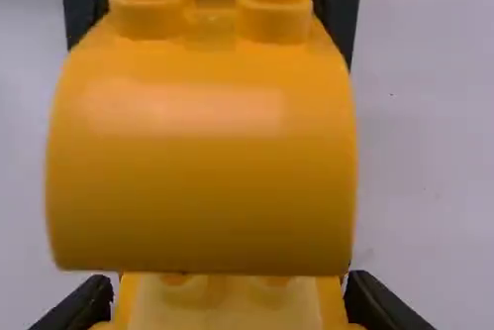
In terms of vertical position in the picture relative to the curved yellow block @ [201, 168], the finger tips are further down.
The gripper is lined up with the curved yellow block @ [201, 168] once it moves 0in to the left and 2in up.
